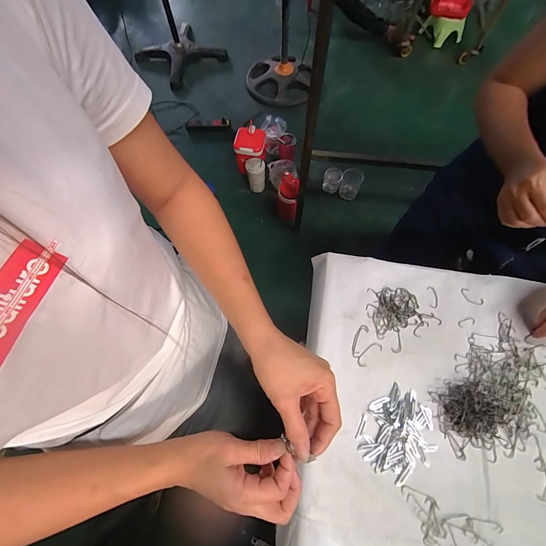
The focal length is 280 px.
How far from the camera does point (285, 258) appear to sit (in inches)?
60.20

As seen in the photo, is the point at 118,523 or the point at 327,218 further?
the point at 327,218

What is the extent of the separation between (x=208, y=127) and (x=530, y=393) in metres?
1.742

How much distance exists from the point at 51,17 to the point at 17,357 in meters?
0.193

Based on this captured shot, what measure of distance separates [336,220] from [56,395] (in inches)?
57.21

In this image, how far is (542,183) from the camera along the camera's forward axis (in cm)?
38.8

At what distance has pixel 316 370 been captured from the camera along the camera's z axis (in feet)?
0.857

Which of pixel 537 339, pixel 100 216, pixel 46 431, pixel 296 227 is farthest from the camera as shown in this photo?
pixel 296 227

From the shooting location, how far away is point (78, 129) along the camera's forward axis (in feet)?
0.568

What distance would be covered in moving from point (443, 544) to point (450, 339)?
0.265 m

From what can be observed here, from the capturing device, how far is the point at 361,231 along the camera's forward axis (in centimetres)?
147.5

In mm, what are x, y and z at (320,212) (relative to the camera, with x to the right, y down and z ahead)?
(258, -324, 1510)

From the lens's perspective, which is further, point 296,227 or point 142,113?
point 296,227

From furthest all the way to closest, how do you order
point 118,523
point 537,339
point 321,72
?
point 118,523, point 321,72, point 537,339

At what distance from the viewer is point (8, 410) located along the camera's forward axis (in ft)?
0.535

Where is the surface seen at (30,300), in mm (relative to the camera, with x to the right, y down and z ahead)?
(-143, 16, 165)

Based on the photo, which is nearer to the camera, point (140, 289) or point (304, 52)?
point (140, 289)

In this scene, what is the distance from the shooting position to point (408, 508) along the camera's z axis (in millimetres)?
369

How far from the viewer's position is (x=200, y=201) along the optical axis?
314mm

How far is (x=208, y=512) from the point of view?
3.284 feet

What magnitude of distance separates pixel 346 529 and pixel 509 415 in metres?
0.282

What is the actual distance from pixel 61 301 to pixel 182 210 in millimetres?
157

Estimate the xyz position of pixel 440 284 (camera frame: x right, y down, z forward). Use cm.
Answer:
(29.2, 2.0, 48.8)
